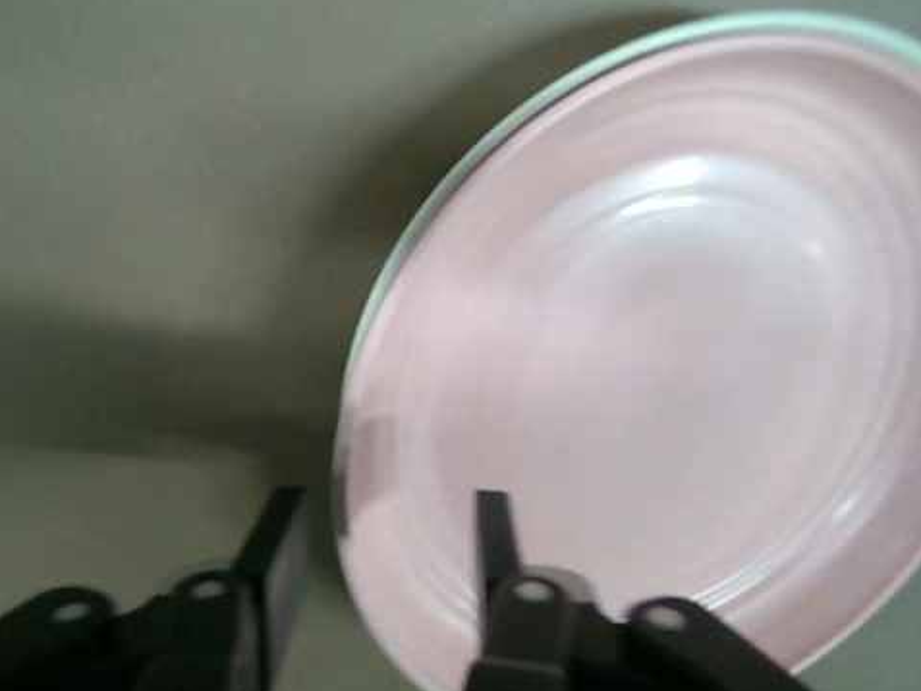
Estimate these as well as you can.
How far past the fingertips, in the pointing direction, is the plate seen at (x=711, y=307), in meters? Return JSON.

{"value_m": 0.030}

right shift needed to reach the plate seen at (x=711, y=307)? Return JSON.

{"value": true}

